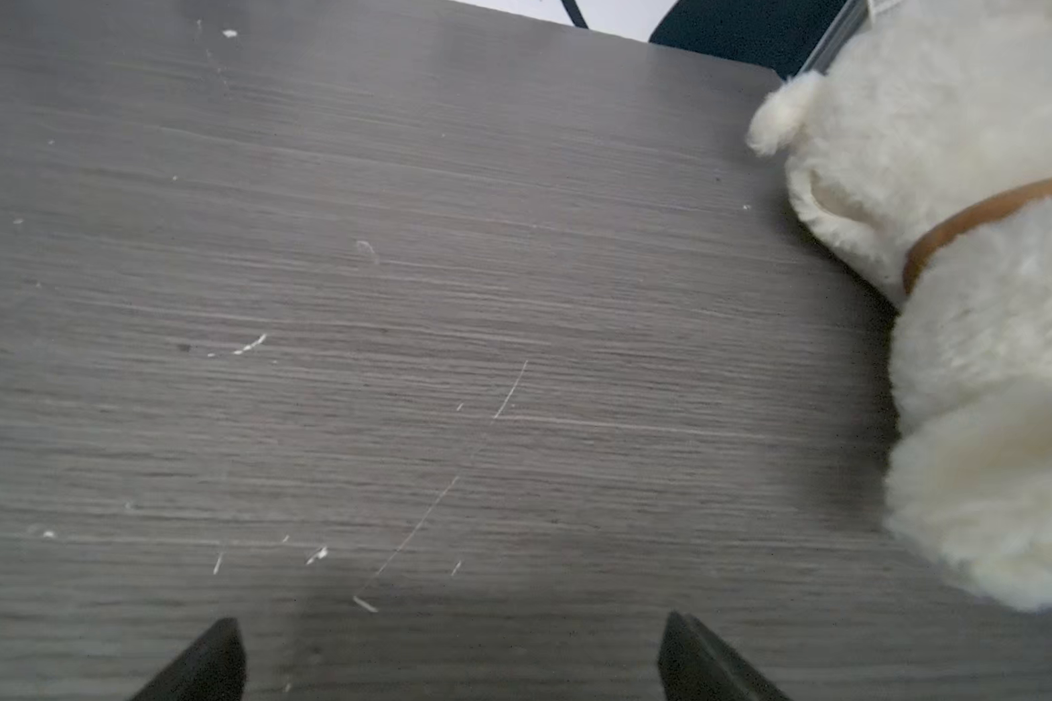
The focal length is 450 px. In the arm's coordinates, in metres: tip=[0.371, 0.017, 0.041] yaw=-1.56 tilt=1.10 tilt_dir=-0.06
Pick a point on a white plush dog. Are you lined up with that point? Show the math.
White plush dog: at (991, 287)
Spot straight below the gripper: (459, 654)
Error right in the image ≈ 0.157 m
Error up in the image ≈ 0.088 m
Image right, in the arm's axes = (cos(yaw), sin(yaw)) = (cos(-1.56), sin(-1.56)) = (0.011, -1.000)
Image up, in the arm's axes = (-sin(yaw), cos(yaw)) = (1.000, 0.011)
Move = error right * image right + error up * image up = 0.157 * (0.011, -1.000) + 0.088 * (1.000, 0.011) = (0.090, -0.156) m
Target = tip + move = (0.371, 0.017) + (0.090, -0.156) = (0.461, -0.139) m
Distance to move = sqrt(0.090^2 + (-0.156)^2) = 0.180 m
Lined up (within 0.02 m)? 0.180 >= 0.02, so no
